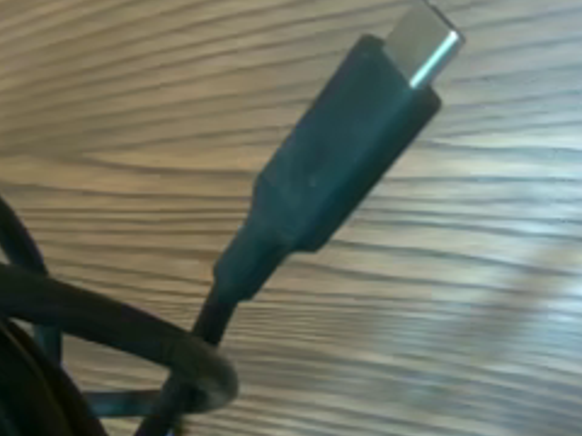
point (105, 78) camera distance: 318 millimetres
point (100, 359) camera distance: 305 millimetres
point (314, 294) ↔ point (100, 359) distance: 92 millimetres
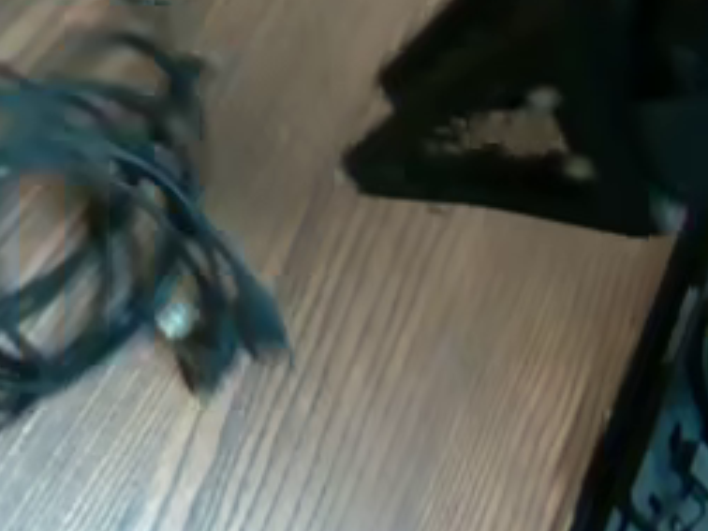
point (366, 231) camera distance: 394 millimetres
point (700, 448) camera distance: 467 millimetres
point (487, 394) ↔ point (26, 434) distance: 219 millimetres
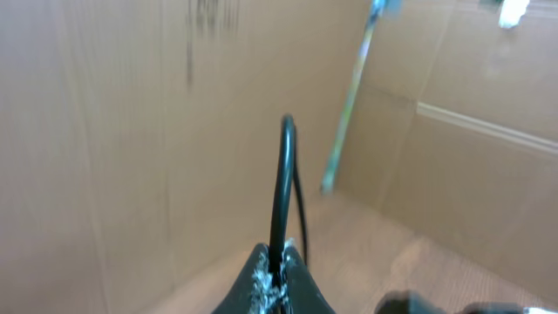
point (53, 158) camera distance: 400 millimetres
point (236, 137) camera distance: 673 millimetres
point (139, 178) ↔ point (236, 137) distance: 236 millimetres
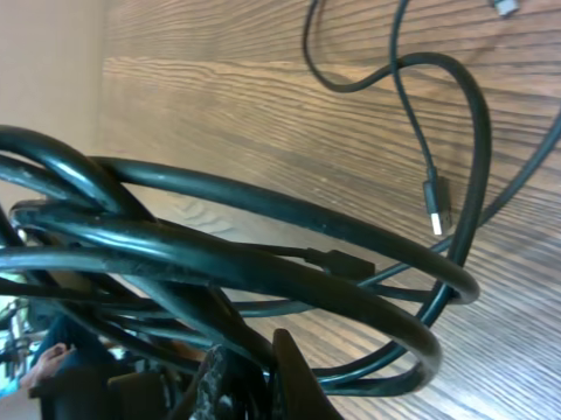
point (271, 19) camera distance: 343 millimetres
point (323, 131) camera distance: 293 millimetres
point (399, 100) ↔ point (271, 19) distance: 168 millimetres
